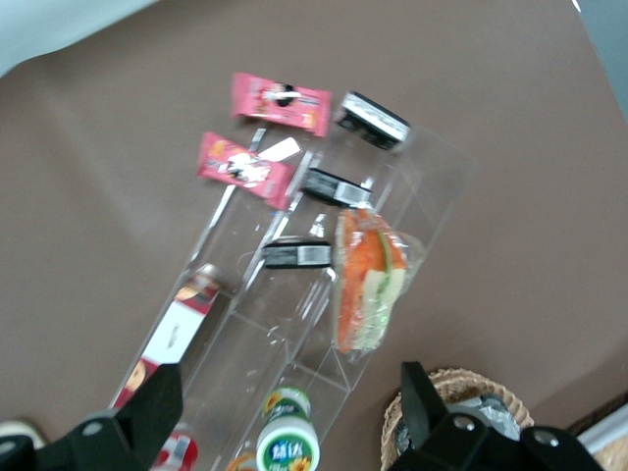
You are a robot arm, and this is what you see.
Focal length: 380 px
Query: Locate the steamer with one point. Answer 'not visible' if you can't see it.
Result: not visible
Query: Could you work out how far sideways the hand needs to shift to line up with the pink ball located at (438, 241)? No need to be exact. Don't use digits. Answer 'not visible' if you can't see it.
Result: not visible
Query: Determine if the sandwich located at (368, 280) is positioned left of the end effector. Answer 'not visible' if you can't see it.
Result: no
